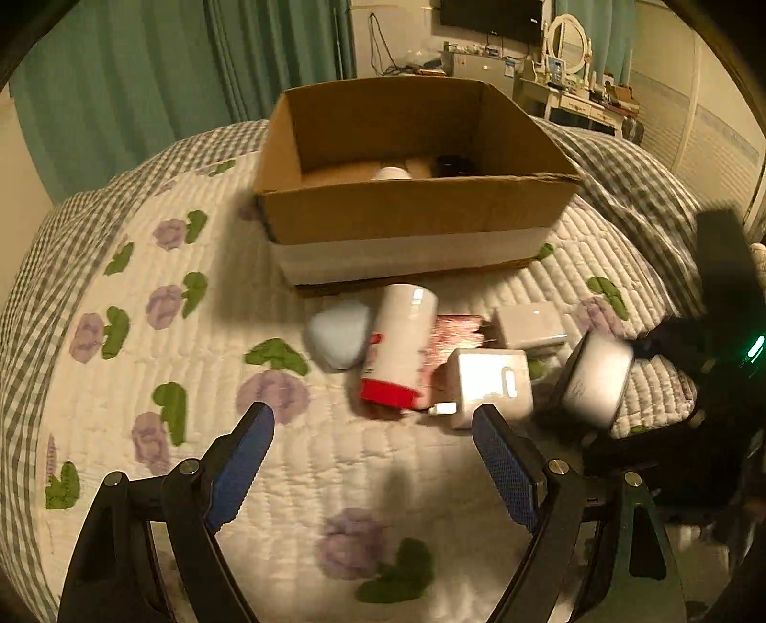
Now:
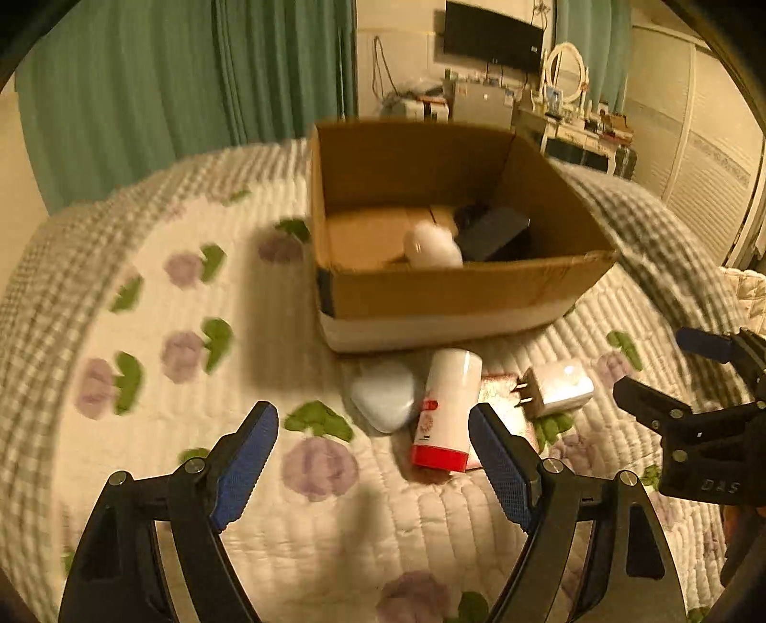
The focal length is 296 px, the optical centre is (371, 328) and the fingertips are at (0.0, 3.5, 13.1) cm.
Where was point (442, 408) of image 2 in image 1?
[388, 341]
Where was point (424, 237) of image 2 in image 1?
[383, 174]
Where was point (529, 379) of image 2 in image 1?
[493, 320]
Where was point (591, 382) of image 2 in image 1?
[567, 327]
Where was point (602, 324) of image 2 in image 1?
[583, 269]
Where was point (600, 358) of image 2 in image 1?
[579, 304]
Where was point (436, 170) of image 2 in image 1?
[408, 123]
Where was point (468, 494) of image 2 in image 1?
[418, 432]
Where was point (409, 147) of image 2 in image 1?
[379, 102]
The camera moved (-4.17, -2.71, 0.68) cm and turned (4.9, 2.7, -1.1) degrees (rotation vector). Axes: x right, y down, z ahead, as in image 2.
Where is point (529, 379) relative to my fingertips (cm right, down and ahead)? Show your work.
Same point in image 1: (493, 320)
Lens distortion: too large to triangulate
Depth ≈ 20.7 cm
Right of the camera ≈ 12.5 cm
Down from the camera ≈ 4.1 cm
From the fingertips = (right, down, depth) − fingertips = (12.5, 4.1, 20.7) − (0.0, 3.5, 13.1) = (12.5, 0.6, 7.6) cm
Between the fingers? no
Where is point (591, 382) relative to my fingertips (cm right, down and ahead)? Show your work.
Same point in image 1: (567, 327)
Lens distortion: too large to triangulate
Depth ≈ 20.2 cm
Right of the camera ≈ 19.3 cm
Down from the camera ≈ 4.7 cm
From the fingertips = (right, down, depth) − fingertips = (19.3, 4.7, 20.2) − (0.0, 3.5, 13.1) = (19.3, 1.2, 7.1) cm
Between the fingers? no
